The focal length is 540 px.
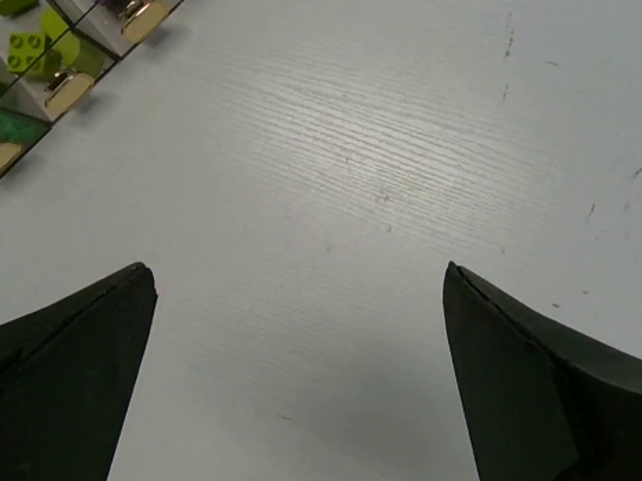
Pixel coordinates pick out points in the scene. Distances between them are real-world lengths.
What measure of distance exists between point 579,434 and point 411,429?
0.337 m

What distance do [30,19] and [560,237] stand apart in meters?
0.456

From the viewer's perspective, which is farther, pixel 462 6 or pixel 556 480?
pixel 462 6

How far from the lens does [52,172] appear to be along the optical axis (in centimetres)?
43.8

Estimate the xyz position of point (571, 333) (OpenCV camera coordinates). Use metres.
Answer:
(0.045, 0.017, 0.097)

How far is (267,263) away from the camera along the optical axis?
1.344 ft

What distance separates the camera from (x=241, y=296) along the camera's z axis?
0.412m

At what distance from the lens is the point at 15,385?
0.275ft

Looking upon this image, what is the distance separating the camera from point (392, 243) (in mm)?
396

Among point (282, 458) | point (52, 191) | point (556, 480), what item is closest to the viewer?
point (556, 480)

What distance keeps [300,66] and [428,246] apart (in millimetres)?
167

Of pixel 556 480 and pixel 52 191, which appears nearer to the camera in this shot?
pixel 556 480

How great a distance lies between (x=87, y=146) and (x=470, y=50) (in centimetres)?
31.0

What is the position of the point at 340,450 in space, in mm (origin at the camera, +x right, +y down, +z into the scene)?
(14, 153, 399)

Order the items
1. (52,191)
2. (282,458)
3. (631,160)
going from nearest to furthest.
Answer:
(631,160), (282,458), (52,191)

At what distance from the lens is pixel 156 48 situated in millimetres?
426

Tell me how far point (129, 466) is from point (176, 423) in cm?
5.2

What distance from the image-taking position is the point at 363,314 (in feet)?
1.307

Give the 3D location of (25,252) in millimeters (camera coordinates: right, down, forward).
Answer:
(-243, 10, 440)

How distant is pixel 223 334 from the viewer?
1.357ft

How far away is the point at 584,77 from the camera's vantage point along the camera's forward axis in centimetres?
37.8

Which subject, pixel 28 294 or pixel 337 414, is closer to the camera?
pixel 337 414

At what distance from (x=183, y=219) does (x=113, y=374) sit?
30.7 cm
